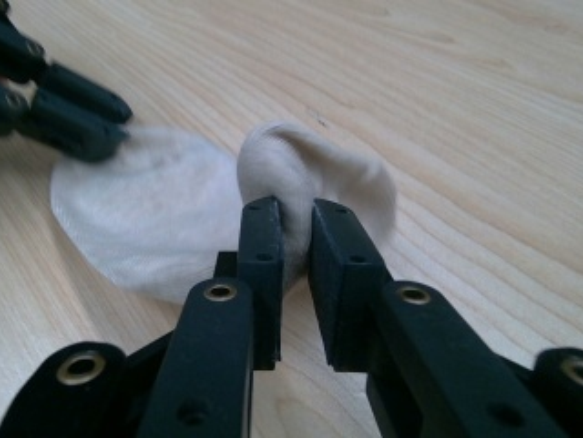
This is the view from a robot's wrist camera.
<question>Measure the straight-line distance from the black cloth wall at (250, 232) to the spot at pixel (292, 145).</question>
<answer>I can't tell, because I don't see any black cloth wall.</answer>
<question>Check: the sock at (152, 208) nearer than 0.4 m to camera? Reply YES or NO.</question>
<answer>YES</answer>
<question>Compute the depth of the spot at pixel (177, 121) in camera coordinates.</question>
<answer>Depth: 0.206 m.</answer>
